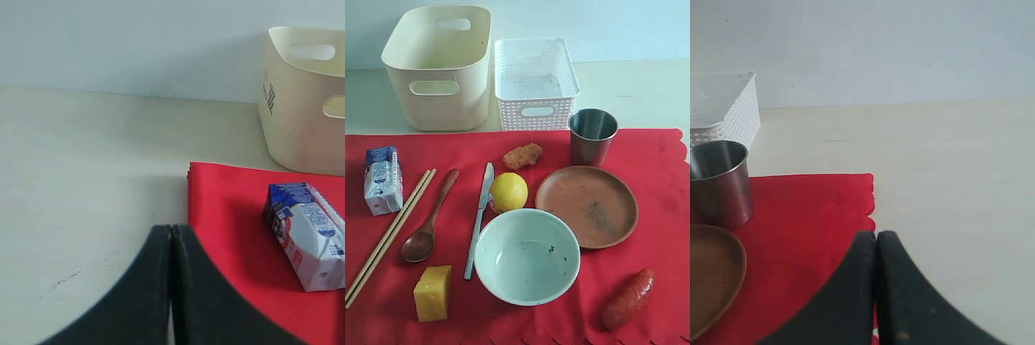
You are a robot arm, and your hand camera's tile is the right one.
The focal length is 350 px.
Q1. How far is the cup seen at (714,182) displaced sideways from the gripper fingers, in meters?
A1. left: 0.16 m

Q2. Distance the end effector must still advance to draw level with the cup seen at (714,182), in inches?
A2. 9 in

